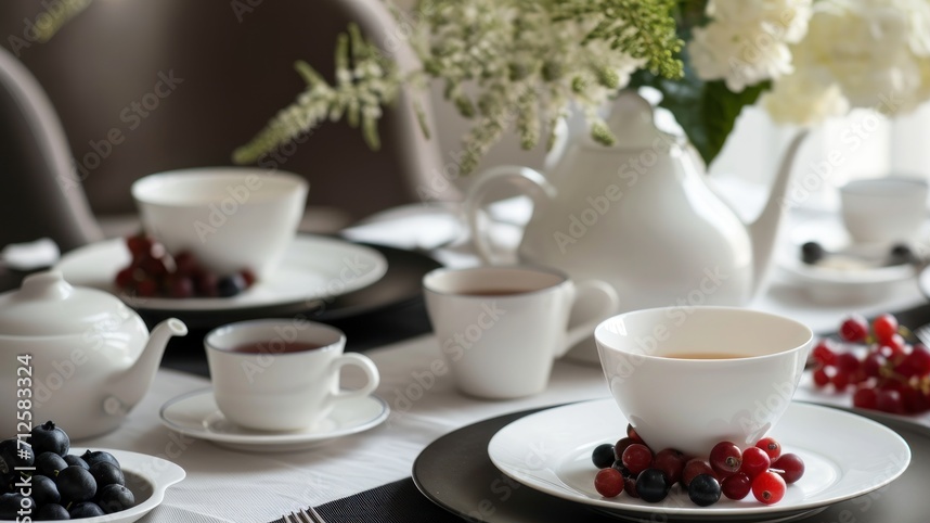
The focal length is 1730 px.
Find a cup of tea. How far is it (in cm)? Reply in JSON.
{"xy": [701, 373], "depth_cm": 82.4}
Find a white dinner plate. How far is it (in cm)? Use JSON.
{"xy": [800, 431], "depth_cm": 90.0}
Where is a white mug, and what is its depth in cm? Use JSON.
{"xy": [509, 324], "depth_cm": 102.5}
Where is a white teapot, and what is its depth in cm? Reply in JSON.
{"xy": [637, 218], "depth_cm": 108.6}
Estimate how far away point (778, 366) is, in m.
0.833
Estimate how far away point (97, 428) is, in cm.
96.6
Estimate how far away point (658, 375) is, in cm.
83.0
